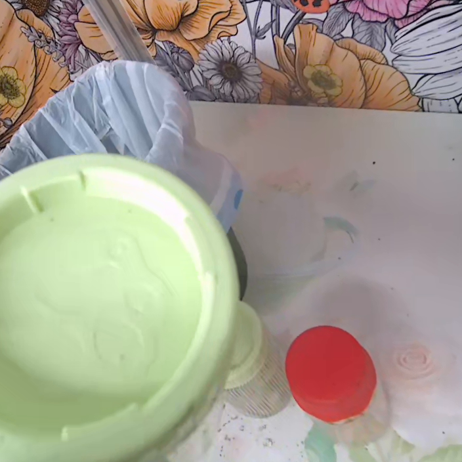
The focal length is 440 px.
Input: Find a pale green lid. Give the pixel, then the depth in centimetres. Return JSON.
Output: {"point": [254, 354], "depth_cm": 39.4}
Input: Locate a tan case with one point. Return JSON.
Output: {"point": null}
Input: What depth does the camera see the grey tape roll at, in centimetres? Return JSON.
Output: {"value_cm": null}
